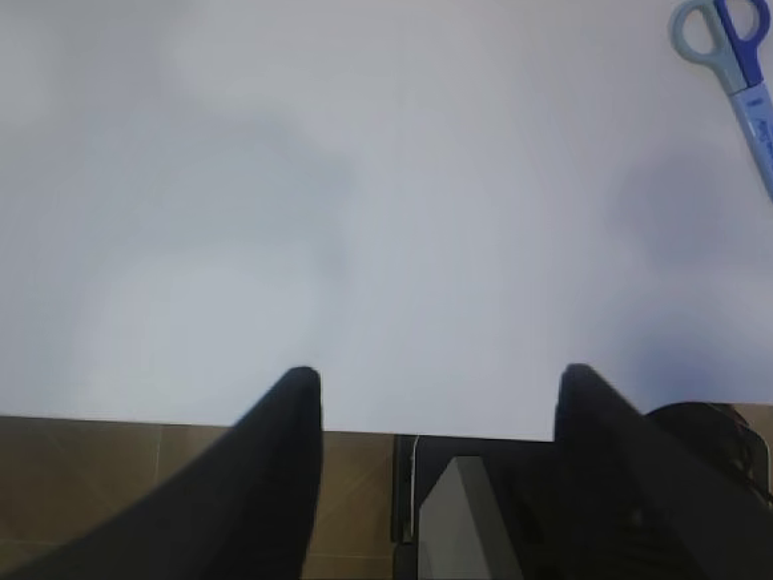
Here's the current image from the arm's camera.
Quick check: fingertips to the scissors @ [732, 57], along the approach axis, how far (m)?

0.262

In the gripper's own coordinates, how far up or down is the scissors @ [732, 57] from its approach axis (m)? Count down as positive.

-0.037

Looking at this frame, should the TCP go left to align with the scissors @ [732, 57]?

No

